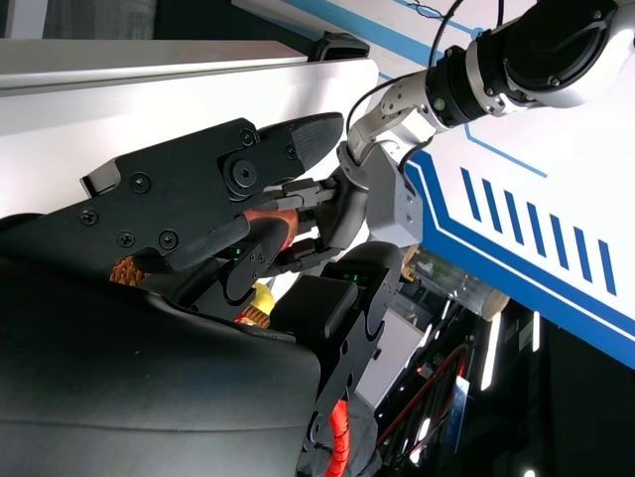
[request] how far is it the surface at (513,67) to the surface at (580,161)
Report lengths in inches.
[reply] around 28.7 in
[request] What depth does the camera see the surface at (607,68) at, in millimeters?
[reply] around 284 mm
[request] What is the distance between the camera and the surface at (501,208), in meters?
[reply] around 1.045 m
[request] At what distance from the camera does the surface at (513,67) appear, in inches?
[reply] around 12.6 in
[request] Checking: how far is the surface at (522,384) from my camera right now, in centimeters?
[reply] around 385.1 cm
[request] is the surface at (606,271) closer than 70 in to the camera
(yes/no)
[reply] yes
